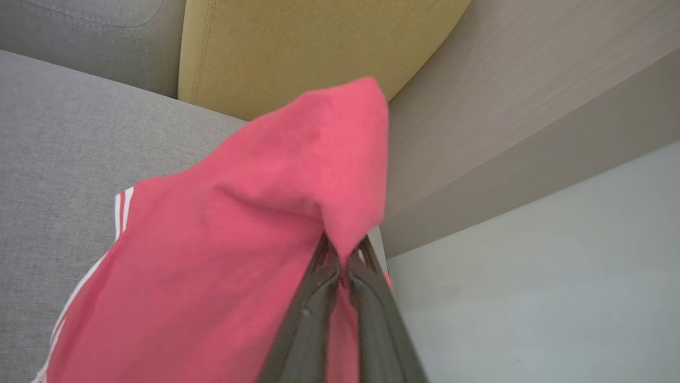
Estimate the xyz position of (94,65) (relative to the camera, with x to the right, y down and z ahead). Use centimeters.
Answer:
(-32.5, -19.4, 32.8)

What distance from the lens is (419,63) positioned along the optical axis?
1.150ft

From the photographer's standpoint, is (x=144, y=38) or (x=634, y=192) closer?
(x=634, y=192)

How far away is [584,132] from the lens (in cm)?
24.2

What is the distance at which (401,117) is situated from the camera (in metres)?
0.412

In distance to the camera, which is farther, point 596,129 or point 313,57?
point 313,57

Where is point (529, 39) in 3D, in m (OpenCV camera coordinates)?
(0.199, -0.182, 0.266)

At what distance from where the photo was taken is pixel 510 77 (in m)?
0.280

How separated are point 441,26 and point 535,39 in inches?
4.13

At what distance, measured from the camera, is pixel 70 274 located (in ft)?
0.578

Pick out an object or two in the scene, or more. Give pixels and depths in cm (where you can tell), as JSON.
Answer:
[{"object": "wood-toned panel", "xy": [530, 80], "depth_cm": 26.3}, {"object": "garment", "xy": [239, 239]}, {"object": "yellow cushion", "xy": [298, 47], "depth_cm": 30.9}, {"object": "grey cushion", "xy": [53, 133], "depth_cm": 21.0}]

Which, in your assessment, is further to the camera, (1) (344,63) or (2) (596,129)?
(1) (344,63)

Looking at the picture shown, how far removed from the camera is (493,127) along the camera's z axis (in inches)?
11.56

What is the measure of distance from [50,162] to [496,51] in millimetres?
448

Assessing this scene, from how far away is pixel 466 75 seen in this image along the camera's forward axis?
1.070 feet

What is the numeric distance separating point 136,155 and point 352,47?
0.866 feet

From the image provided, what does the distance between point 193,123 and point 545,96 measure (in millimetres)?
378

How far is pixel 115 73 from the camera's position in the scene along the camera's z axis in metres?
0.344
